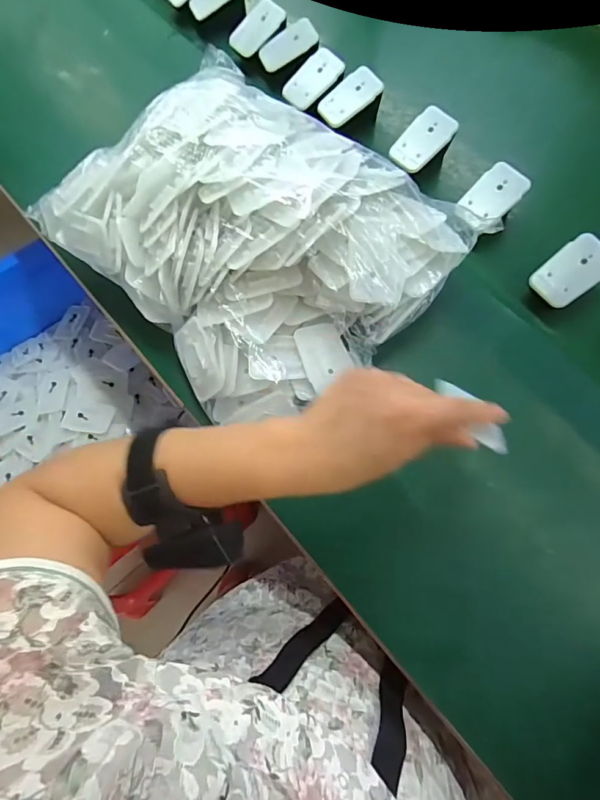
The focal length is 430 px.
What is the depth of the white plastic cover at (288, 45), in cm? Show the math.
Opposite edges: (260, 62), (314, 27)
Real span: about 7.5 cm
Apparent span = sqrt((314 - 260)^2 + (62 - 27)^2) = 64 px
Distance = focal length * real span / apparent span = 430 * 7.5 / 64 = 50.4 cm
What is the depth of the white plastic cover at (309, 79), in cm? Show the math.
Opposite edges: (335, 55), (291, 104)
Real span: about 7.5 cm
Apparent span = sqrt((335 - 291)^2 + (104 - 55)^2) = 66 px
Distance = focal length * real span / apparent span = 430 * 7.5 / 66 = 48.9 cm
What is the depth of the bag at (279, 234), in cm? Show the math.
Opposite edges: (145, 106), (371, 356)
Real span: about 30.8 cm
Apparent span = sqrt((371 - 145)^2 + (356 - 106)^2) = 337 px
Distance = focal length * real span / apparent span = 430 * 30.8 / 337 = 39.3 cm
